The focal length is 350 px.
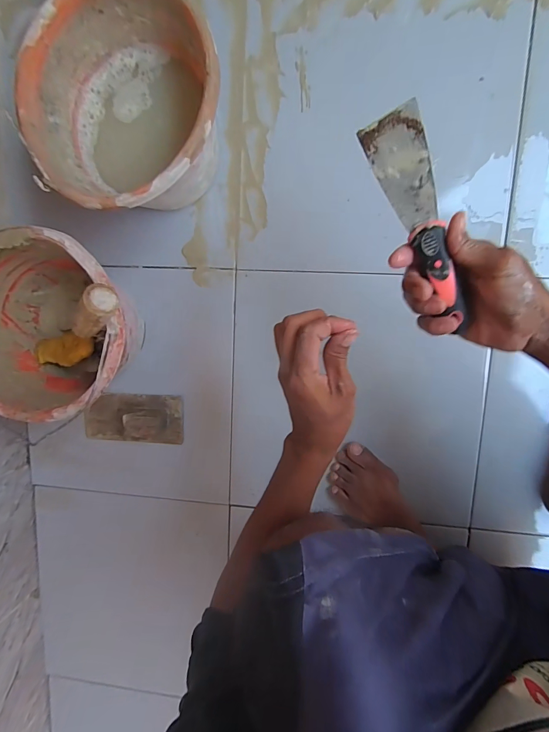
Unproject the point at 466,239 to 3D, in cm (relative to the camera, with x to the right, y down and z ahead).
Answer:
(16.5, -10.9, 29.7)

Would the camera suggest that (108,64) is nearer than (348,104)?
Yes

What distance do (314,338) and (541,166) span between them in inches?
18.07

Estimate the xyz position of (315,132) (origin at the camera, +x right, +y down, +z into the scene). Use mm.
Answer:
(60, -346, 513)

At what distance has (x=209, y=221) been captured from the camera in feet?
1.777

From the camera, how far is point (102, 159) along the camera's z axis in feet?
1.544

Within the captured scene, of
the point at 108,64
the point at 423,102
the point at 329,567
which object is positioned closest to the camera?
the point at 329,567

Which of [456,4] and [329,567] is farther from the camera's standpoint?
[456,4]

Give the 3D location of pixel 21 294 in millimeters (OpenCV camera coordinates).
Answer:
(-378, -107, 519)

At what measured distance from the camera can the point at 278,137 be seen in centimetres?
51.7

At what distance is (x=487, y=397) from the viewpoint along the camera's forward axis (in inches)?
21.16

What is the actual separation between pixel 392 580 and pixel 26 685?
830 millimetres

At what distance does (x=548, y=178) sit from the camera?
0.487m

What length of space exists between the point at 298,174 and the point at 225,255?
16.4 cm

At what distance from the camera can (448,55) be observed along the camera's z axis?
1.591 feet

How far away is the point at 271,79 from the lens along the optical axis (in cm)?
50.4

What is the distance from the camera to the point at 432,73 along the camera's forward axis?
19.39 inches

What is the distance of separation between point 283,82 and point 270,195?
0.154 m

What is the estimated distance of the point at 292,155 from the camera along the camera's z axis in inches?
20.45

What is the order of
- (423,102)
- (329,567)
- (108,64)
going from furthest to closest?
(423,102) > (108,64) > (329,567)

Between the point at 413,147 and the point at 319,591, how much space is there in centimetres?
32.5

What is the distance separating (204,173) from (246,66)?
0.583 feet
